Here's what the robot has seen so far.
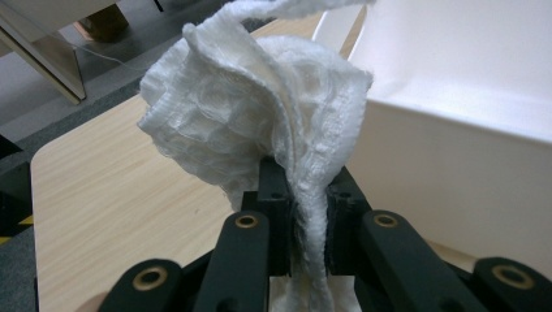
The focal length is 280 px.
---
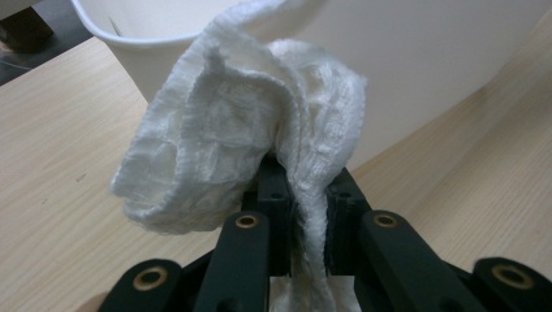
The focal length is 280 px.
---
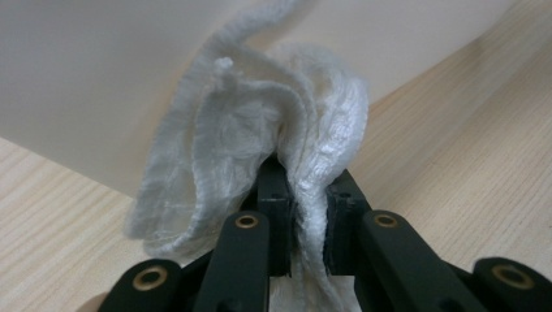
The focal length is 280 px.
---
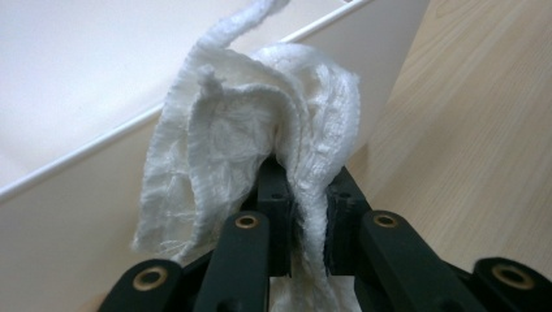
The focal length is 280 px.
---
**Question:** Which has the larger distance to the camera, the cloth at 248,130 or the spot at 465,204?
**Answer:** The spot at 465,204.

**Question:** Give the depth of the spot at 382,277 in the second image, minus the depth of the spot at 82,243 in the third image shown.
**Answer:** -0.094 meters.

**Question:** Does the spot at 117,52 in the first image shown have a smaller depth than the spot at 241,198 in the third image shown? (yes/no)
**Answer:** No.

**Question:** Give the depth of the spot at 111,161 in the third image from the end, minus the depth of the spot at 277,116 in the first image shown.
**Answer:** 0.160 meters.

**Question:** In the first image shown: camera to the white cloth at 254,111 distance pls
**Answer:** ~0.092 meters.

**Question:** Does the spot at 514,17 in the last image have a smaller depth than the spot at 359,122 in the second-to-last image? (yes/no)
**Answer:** No.

